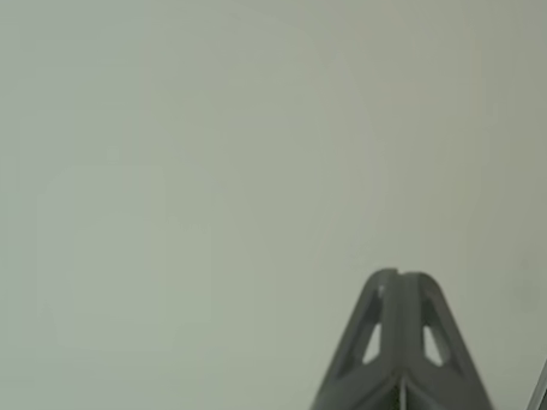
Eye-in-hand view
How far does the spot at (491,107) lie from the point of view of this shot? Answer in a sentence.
From the lens, the spot at (491,107) is about 66.0 cm away.

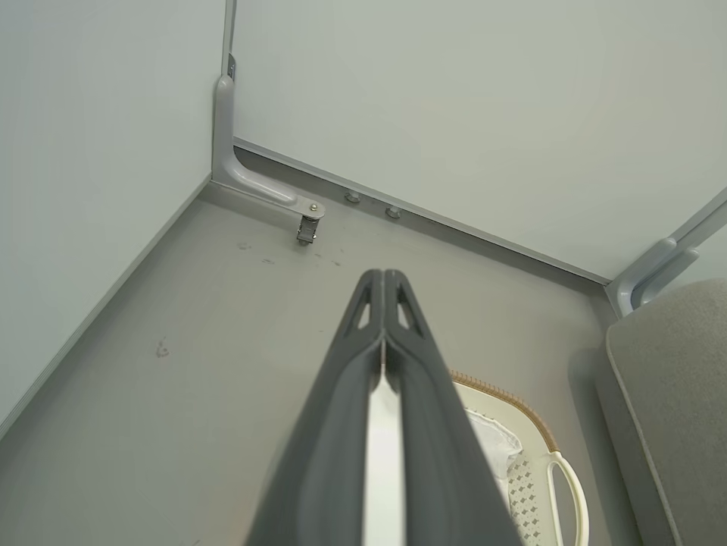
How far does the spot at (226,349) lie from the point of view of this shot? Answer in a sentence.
From the lens, the spot at (226,349) is about 55.0 cm away.

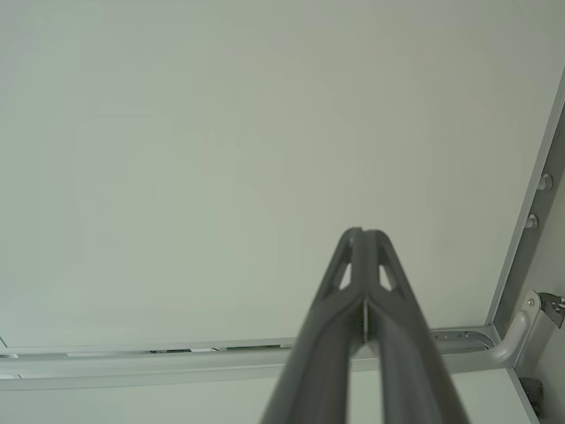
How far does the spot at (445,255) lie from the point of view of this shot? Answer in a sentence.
From the lens, the spot at (445,255) is about 79.5 cm away.

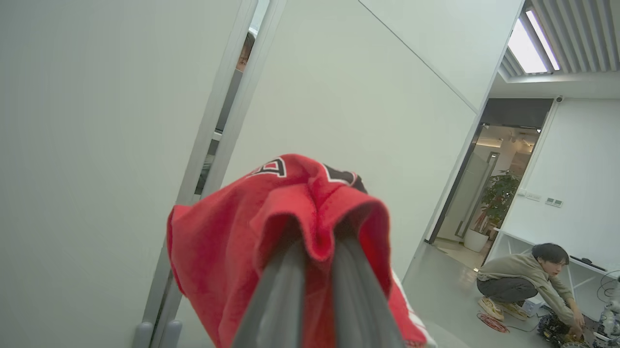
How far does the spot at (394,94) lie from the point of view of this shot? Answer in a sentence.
From the lens, the spot at (394,94) is about 76.0 cm away.

